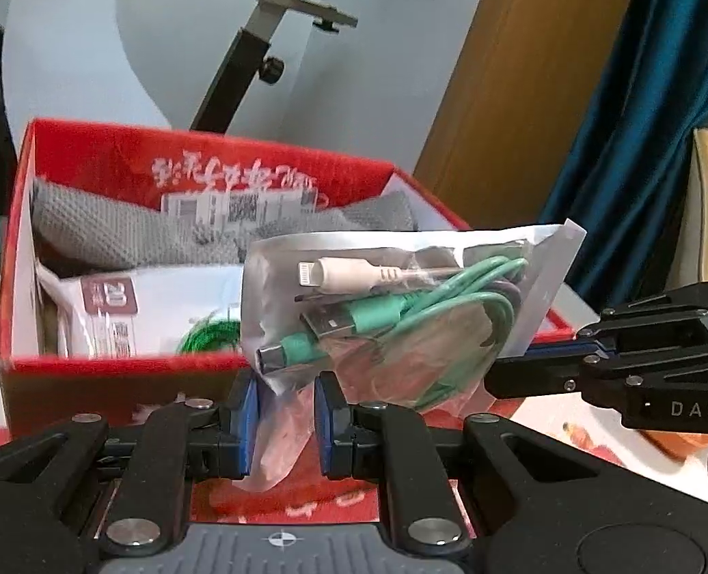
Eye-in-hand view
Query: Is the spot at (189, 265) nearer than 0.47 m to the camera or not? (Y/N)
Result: Y.
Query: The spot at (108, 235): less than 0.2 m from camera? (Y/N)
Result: N.
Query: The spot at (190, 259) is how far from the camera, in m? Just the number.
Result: 0.321
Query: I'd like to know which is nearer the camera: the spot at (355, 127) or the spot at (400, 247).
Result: spot at (400, 247)
